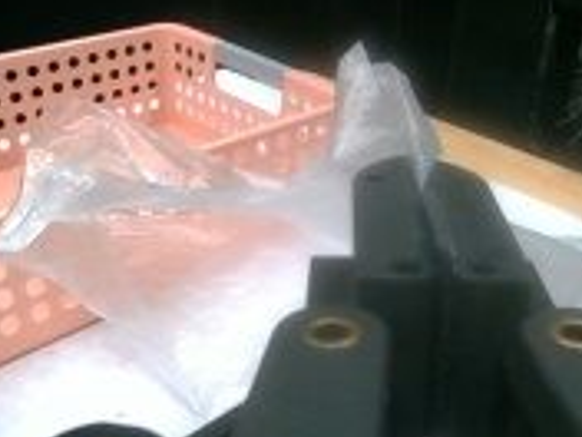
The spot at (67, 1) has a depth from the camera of 121.3 centimeters.
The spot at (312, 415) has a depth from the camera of 6.0 centimeters.
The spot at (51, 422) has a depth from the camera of 32.4 centimeters.
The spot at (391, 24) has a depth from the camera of 159.4 centimeters.
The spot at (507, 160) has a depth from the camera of 56.7 centimeters.
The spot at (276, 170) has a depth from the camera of 42.2 centimeters.
